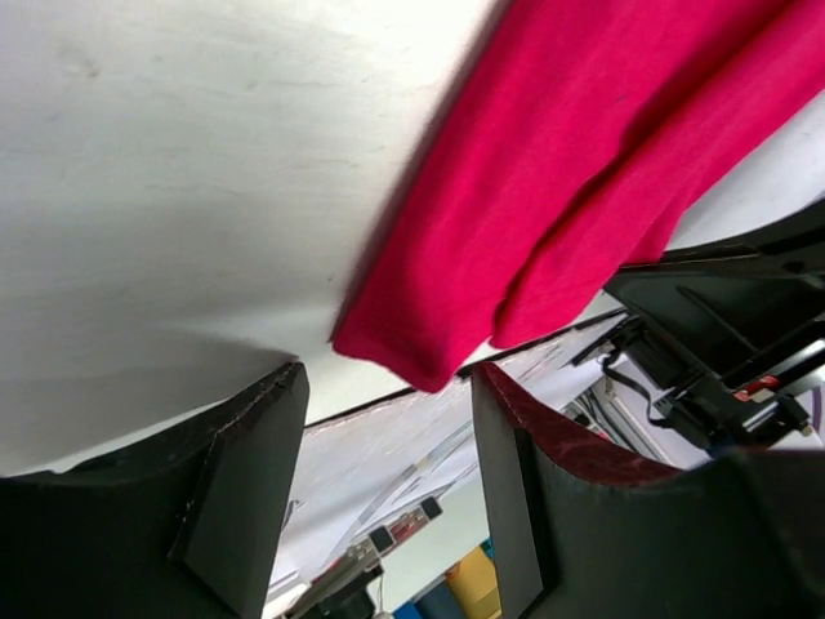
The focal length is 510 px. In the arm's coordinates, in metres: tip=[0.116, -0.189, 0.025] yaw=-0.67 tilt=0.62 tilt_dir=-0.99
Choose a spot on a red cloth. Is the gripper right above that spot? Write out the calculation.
Red cloth: pixel (600, 115)
Spot straight below the gripper: (367, 347)
Gap right in the picture ≈ 0.070 m
Gap up in the picture ≈ 0.054 m
Picture right, in the arm's axes = (cos(yaw), sin(yaw)) = (cos(-0.67), sin(-0.67)) = (0.784, -0.621)
Picture up, in the arm's axes = (-sin(yaw), cos(yaw)) = (0.621, 0.784)
Move = gap right · picture right + gap up · picture up = 0.070 · (0.784, -0.621) + 0.054 · (0.621, 0.784) = (0.088, -0.001) m
Target = tip + move = (0.116, -0.189) + (0.088, -0.001) = (0.204, -0.190) m
Distance to move = √(0.088² + (-0.001)²) = 0.088 m
Lined up (within 0.02 m)? 0.088 ≥ 0.02, so no
